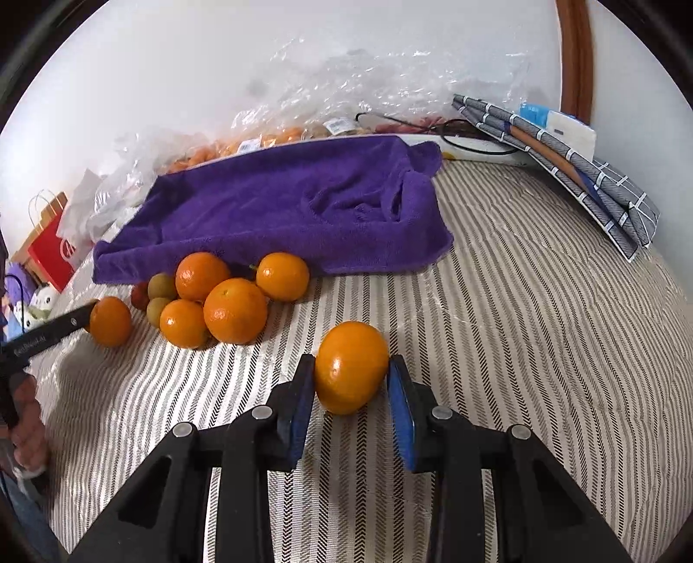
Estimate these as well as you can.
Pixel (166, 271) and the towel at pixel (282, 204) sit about 0.128m from each other.
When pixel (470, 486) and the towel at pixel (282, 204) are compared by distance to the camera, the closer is pixel (470, 486).
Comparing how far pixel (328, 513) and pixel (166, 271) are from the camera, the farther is pixel (166, 271).
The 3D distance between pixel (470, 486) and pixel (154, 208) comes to 0.401m.
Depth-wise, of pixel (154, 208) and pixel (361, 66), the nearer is pixel (154, 208).
